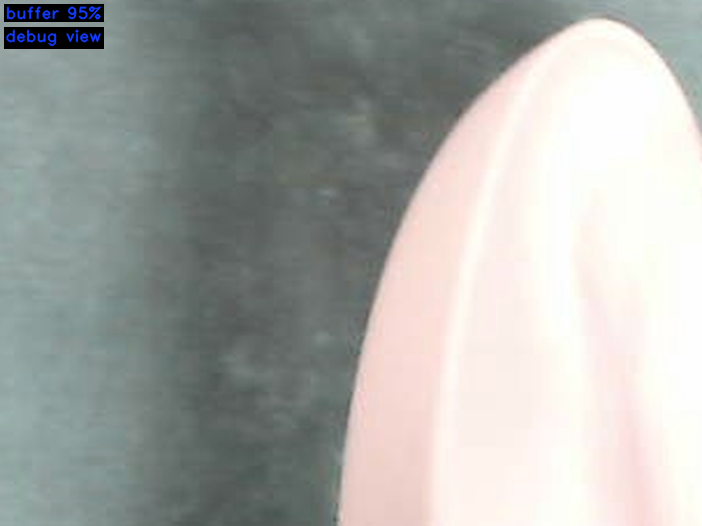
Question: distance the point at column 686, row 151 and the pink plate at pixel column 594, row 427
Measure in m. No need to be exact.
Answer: 0.07 meters

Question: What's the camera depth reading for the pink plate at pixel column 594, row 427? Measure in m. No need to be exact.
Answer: 0.18 meters

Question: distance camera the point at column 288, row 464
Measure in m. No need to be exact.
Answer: 0.28 meters

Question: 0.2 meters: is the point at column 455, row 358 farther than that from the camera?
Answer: no

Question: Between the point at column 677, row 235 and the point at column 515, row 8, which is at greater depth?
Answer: the point at column 515, row 8

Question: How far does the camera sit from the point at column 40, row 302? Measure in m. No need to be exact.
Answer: 0.28 meters

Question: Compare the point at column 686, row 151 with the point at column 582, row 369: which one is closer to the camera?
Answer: the point at column 582, row 369

